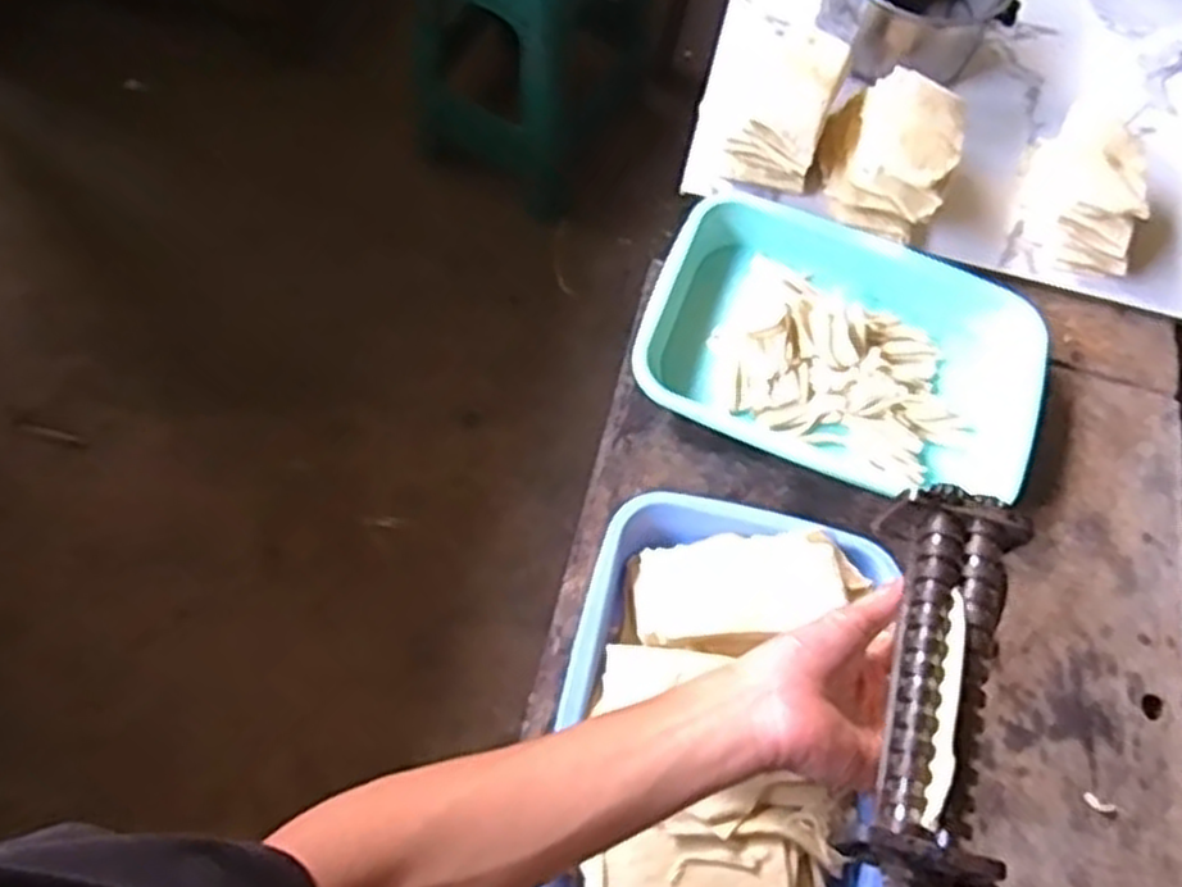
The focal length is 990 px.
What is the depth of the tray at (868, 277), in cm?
82.7
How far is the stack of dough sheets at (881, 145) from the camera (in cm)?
86.7
